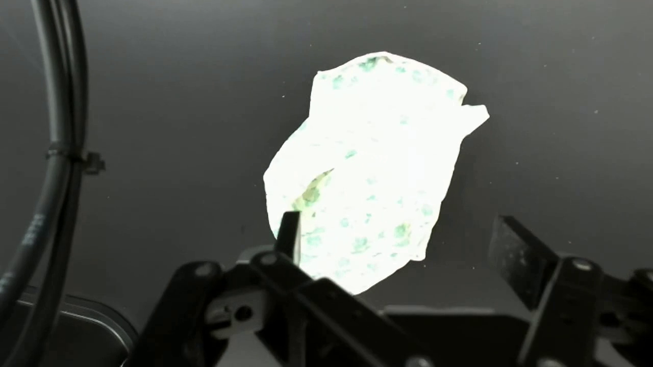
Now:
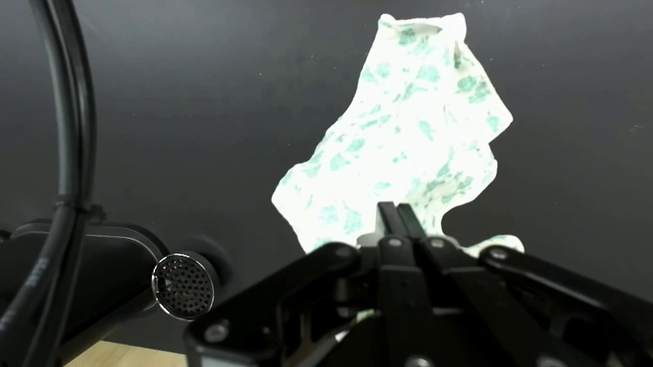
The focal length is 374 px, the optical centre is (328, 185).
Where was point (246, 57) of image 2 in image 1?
[242, 166]
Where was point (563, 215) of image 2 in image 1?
out of view
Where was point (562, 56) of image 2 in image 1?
[593, 237]
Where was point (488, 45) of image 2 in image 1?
[514, 210]
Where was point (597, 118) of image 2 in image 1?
hidden
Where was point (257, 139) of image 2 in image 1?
[246, 250]
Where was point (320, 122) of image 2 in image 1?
hidden
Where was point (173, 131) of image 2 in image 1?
[153, 224]
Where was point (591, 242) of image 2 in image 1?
out of view
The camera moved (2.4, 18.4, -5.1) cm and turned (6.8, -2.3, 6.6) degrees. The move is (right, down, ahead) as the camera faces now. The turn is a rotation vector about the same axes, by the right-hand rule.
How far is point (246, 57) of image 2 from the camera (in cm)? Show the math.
Same point in image 1: (242, 166)
Lens distortion: small
With the camera's turn undone = (242, 166) rotated by (-6.8, 2.3, -6.6) degrees = (258, 219)
Disparity in y = 219 - 57 = 162 px
Pixels from centre = 219 - 185 = 34 px
Depth = (focal length * move down - pixels from centre * move ahead) / disparity = (374 * 18.4 - 34 * (-5.1)) / 162 = (6881.6 - (-173.4)) / 162 = 7055 / 162 = 43.5 cm
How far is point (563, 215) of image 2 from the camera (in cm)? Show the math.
Same point in image 1: out of view, so can't triangulate
Depth by eye ≈ 39.3 cm
